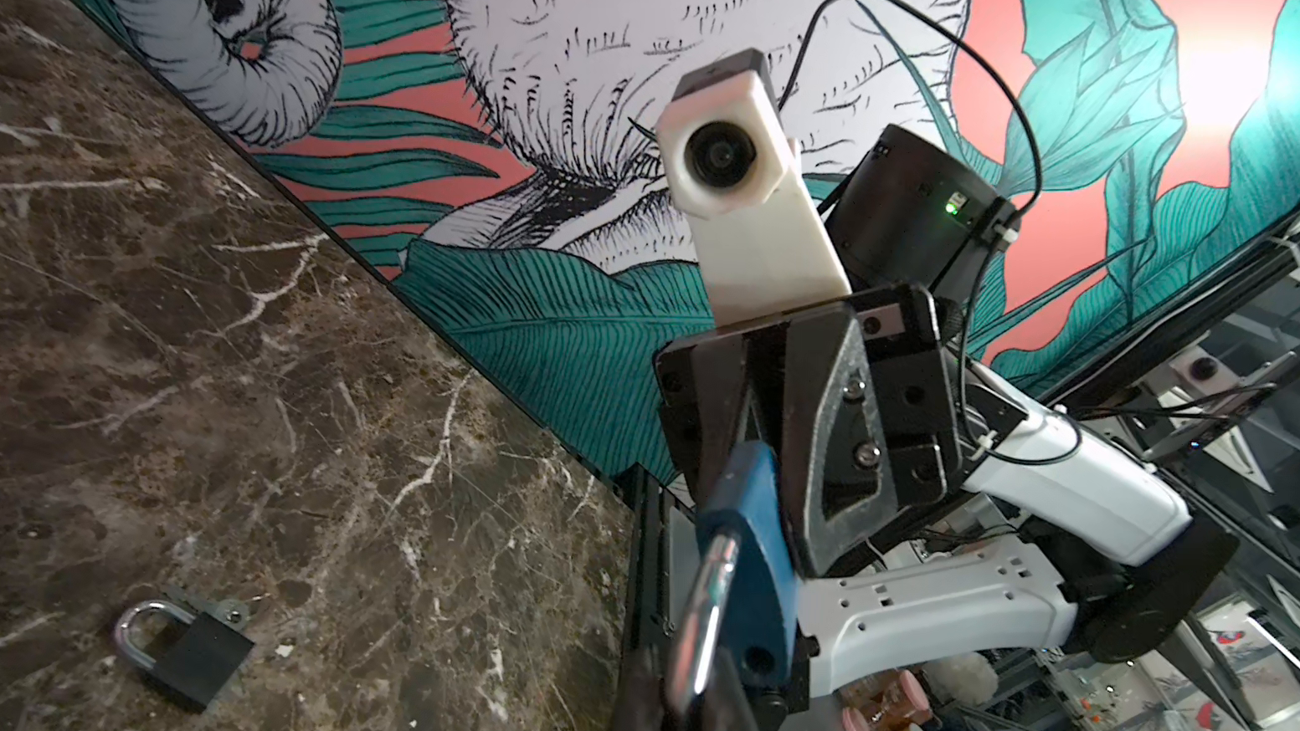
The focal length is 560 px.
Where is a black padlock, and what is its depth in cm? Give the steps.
Location: (205, 656)
Endpoints: (131, 607), (226, 682)
Size in pixels = √((226 - 131)² + (682 - 607)²) = 121 px
Physical size ≈ 5.4 cm
Depth = focal length × physical size / size in pixels = 560 × 5.4 / 121 = 25.0 cm
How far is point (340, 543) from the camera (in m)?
0.350
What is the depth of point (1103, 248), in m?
0.632
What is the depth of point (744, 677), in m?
0.115
